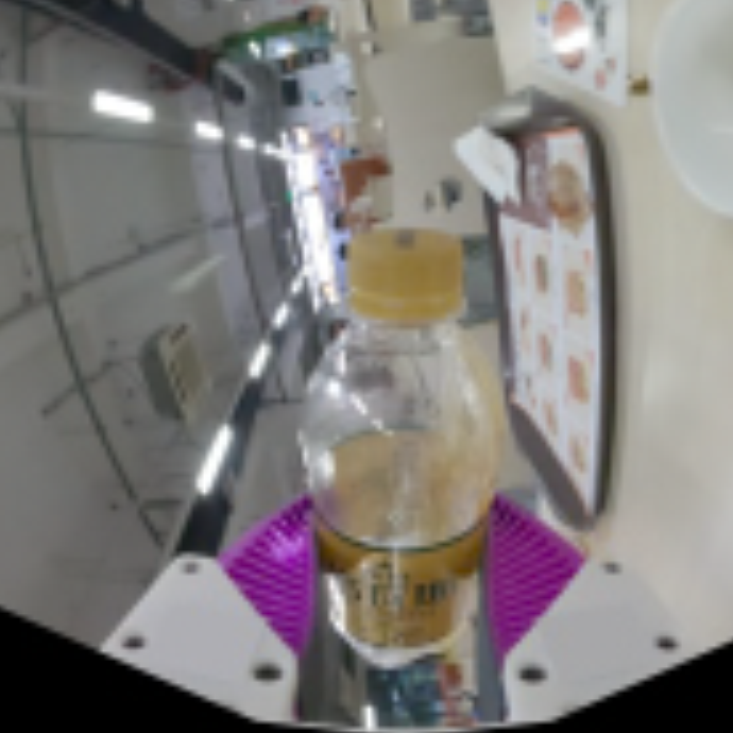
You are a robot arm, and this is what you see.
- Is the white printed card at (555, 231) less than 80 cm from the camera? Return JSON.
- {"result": true}
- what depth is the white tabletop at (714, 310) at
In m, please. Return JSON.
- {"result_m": 0.194}
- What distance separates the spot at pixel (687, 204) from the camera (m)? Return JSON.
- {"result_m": 0.194}
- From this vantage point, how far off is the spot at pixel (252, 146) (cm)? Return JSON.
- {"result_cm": 703.8}
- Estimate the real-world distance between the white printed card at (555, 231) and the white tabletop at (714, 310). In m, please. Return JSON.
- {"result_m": 0.206}
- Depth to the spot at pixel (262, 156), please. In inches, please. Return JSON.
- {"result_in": 286.5}
